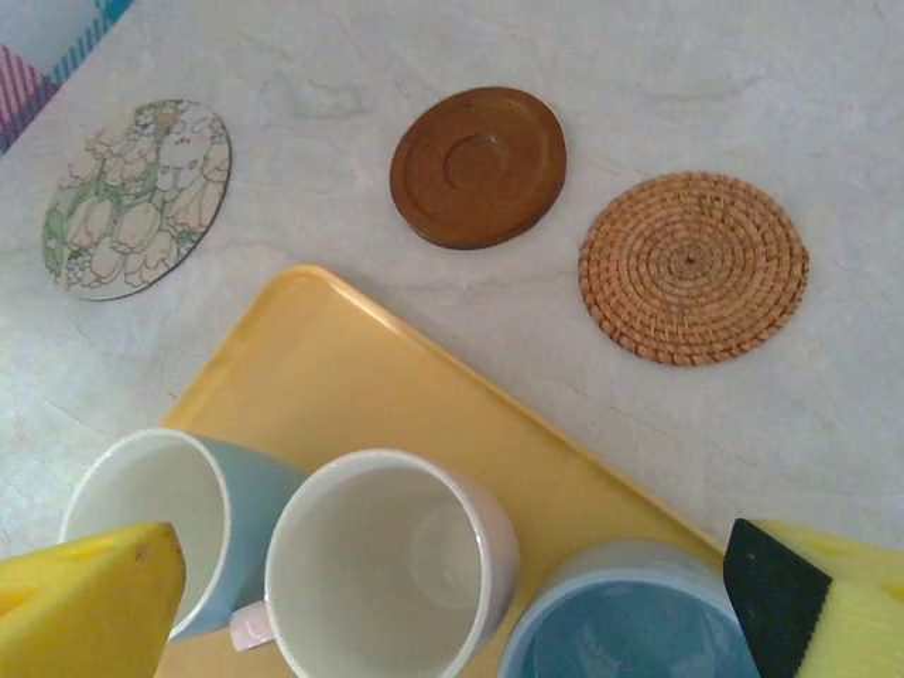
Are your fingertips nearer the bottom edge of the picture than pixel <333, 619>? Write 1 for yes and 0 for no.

0

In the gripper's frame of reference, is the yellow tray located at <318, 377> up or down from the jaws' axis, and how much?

down 93 mm

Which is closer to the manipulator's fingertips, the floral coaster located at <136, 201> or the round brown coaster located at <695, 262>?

the round brown coaster

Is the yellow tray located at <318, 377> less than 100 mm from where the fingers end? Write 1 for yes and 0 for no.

0

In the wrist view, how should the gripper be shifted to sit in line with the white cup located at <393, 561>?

left 27 mm, down 138 mm

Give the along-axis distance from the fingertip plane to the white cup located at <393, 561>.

~122 mm

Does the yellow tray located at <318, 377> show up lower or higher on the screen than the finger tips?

higher

